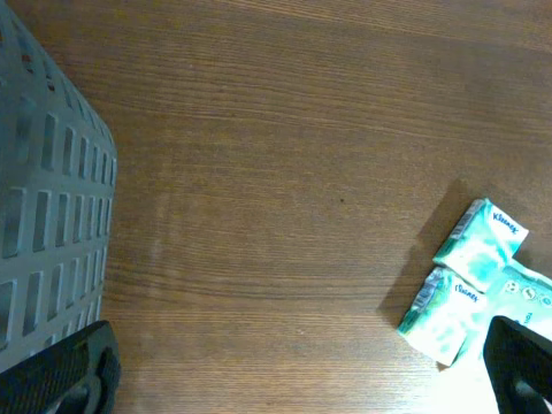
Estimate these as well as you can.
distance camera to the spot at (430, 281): 34.3cm
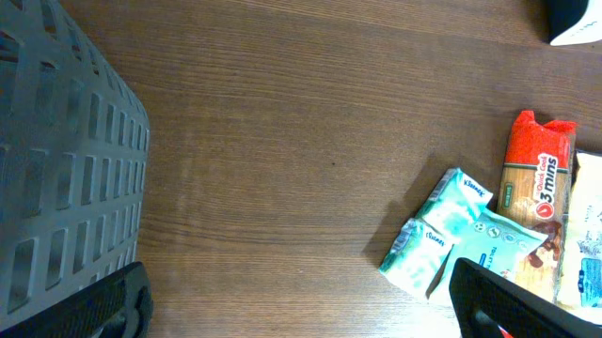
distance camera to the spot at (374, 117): 37.1cm
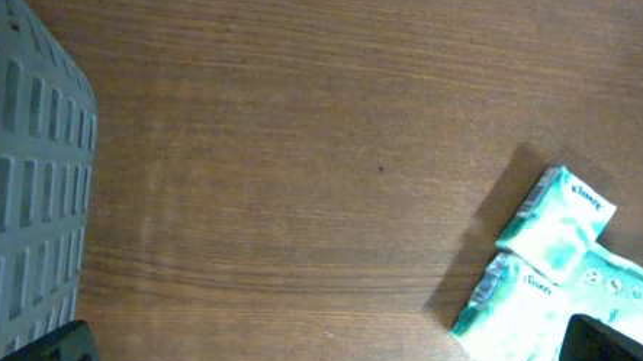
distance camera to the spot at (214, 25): 34.4cm
